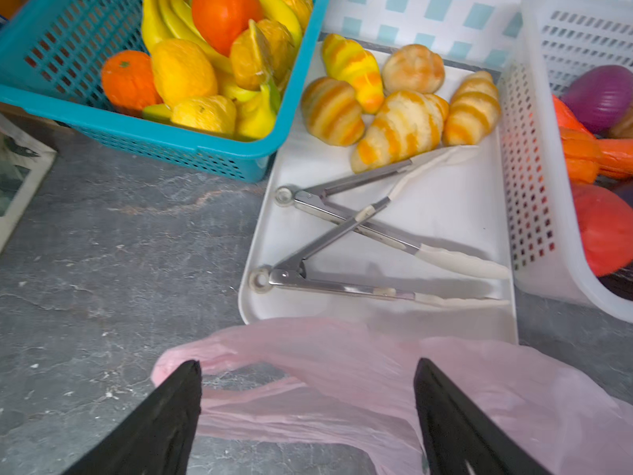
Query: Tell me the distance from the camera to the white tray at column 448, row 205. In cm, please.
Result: Maybe 31.4 centimeters.
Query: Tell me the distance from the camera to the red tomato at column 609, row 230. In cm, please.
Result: Maybe 21.9 centimeters.
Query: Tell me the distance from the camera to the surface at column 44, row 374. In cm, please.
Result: Maybe 22.6 centimeters.
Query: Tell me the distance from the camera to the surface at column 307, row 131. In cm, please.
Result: Maybe 32.7 centimeters.
